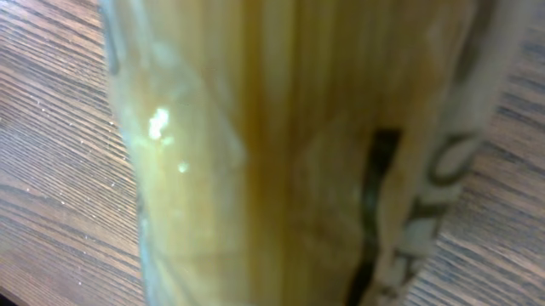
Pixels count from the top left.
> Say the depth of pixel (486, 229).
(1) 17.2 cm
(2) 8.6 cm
2
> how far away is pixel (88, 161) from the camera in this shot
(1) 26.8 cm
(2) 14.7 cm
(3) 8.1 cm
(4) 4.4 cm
2
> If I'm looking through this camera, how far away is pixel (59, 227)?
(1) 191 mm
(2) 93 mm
1
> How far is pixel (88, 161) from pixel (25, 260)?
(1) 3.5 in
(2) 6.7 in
2
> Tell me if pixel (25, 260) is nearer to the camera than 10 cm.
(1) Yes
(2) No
2
